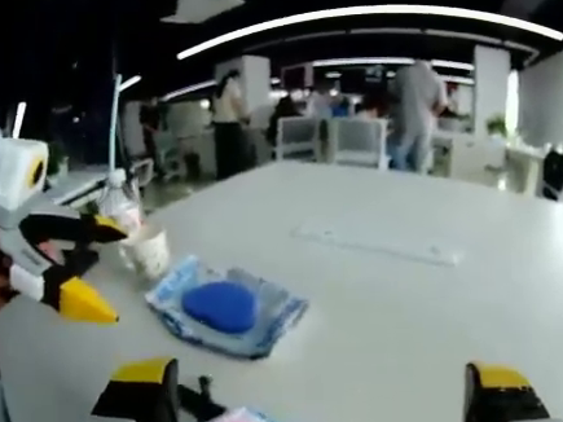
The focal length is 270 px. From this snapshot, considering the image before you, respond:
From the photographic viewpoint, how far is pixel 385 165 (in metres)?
2.21

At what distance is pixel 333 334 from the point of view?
0.899 ft

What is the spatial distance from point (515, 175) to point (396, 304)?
14.609 feet

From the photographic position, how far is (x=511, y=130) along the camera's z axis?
230.1 cm

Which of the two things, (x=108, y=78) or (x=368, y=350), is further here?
(x=108, y=78)

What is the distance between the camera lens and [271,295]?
33.2cm

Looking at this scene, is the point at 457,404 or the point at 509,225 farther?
the point at 509,225

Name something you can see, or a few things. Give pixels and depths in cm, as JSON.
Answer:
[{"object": "tabletop", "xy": [510, 303], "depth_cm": 25.9}]

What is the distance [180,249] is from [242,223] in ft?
0.49

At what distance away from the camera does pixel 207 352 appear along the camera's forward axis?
264 millimetres

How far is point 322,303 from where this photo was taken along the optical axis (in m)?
0.33

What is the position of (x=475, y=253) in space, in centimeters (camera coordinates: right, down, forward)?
(33.6, 6.5, 38.7)

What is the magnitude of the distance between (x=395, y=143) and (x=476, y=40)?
3690 mm

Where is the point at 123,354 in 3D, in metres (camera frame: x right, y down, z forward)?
(-0.199, 0.162, 0.259)

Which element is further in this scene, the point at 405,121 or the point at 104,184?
the point at 405,121

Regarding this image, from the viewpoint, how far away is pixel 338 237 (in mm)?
486

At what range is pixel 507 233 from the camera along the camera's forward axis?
43.5 centimetres

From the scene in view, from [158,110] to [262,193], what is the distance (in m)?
5.03
